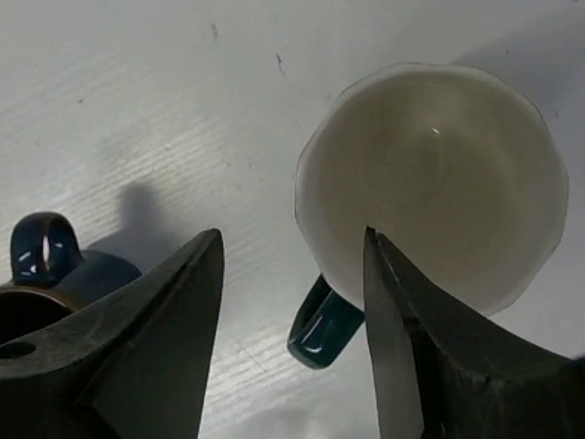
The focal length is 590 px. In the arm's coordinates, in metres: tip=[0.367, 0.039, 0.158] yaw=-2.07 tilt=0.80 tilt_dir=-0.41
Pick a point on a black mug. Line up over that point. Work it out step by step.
Black mug: pixel (58, 280)
Where the gripper would land: (306, 223)
Gap right in the picture ≈ -0.108 m
Gap up in the picture ≈ -0.032 m
Picture right, in the arm's axes = (cos(yaw), sin(yaw)) = (cos(-2.07), sin(-2.07)) = (-0.479, -0.878)
Picture up, in the arm's axes = (-sin(yaw), cos(yaw)) = (0.878, -0.479)
Move = gap right × picture right + gap up × picture up = -0.108 × (-0.479, -0.878) + (-0.032) × (0.878, -0.479) = (0.024, 0.110) m
New position = tip + move = (0.367, 0.039) + (0.024, 0.110) = (0.391, 0.149) m
Length of the move = √(0.024² + 0.110²) = 0.113 m
Already lined up (within 0.02 m)? 0.113 ≥ 0.02, so no
